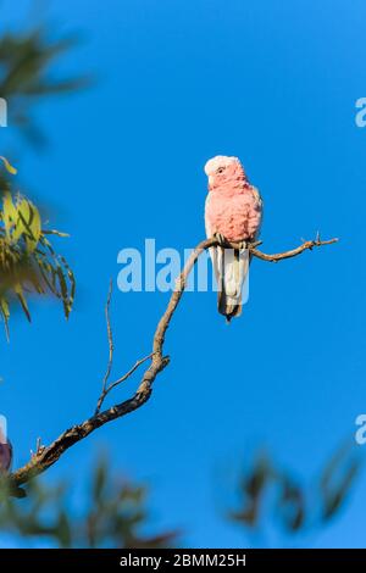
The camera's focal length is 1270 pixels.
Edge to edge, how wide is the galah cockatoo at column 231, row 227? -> About 0.11 m.
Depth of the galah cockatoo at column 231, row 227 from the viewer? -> About 2.58 m.
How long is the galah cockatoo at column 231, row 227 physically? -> Looks like 0.33 m.
